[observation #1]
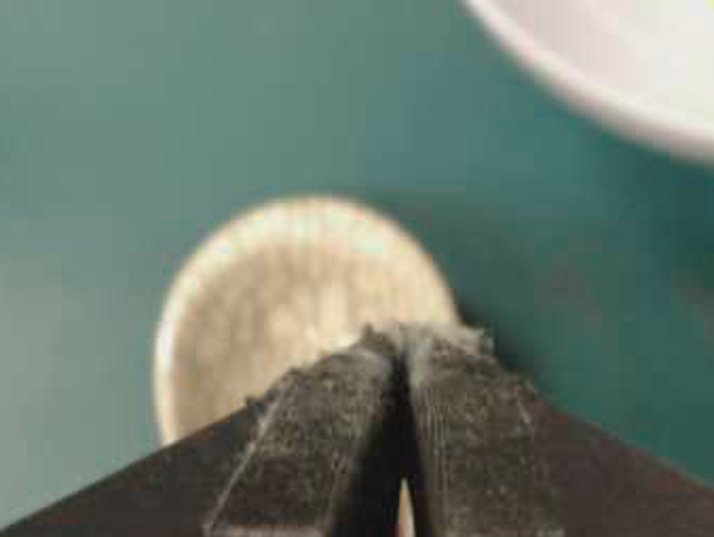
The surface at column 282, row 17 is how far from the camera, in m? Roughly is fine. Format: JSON {"result_m": 0.36}
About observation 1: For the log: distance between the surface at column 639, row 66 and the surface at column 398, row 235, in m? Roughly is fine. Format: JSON {"result_m": 0.08}
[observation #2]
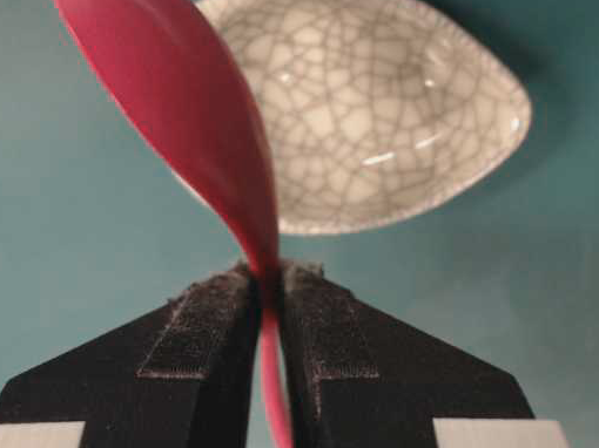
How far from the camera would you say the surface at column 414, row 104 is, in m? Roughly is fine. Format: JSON {"result_m": 0.19}
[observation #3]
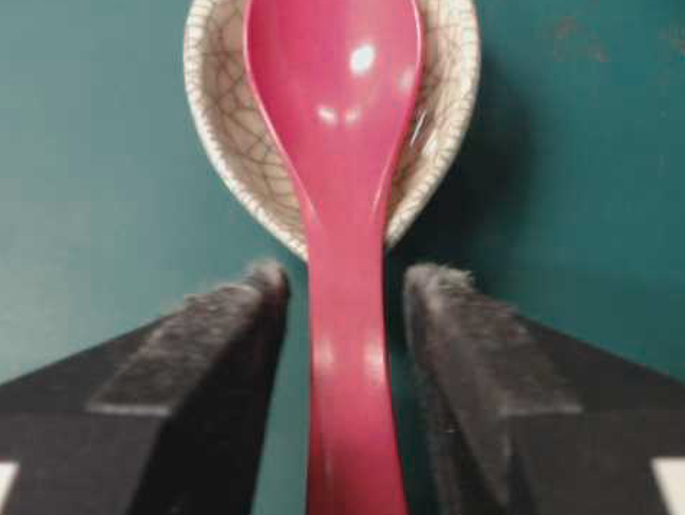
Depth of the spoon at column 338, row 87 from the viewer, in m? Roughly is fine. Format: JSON {"result_m": 0.21}
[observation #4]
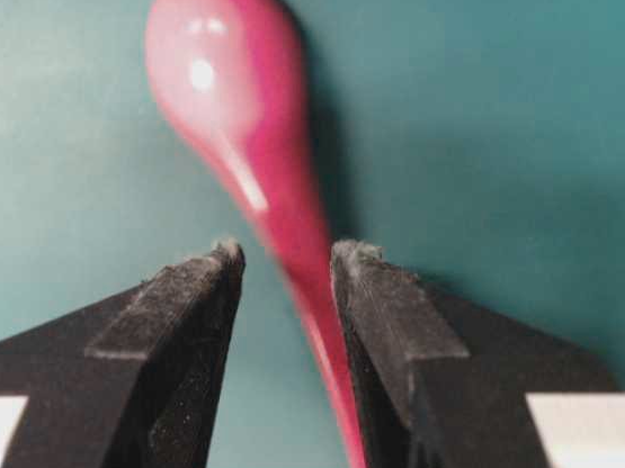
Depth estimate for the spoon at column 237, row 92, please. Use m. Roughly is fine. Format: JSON {"result_m": 0.18}
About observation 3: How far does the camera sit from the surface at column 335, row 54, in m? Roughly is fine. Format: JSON {"result_m": 0.21}
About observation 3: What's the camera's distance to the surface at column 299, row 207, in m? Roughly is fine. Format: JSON {"result_m": 0.20}
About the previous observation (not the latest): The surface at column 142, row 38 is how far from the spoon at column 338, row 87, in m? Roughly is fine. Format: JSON {"result_m": 0.07}
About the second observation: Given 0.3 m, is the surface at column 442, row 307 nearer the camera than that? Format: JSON {"result": true}
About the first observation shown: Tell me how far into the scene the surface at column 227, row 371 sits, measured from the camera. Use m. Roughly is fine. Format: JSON {"result_m": 0.30}
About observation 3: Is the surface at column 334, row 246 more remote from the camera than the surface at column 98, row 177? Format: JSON {"result": false}
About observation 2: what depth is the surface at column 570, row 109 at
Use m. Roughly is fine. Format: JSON {"result_m": 0.20}
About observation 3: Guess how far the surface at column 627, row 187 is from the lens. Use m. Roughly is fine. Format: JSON {"result_m": 0.22}
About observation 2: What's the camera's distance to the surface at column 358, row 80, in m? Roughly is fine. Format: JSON {"result_m": 0.19}
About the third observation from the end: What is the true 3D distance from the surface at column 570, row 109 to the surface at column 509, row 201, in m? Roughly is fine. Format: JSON {"result_m": 0.03}
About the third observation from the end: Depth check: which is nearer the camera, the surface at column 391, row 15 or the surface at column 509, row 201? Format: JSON {"result": "surface at column 391, row 15"}
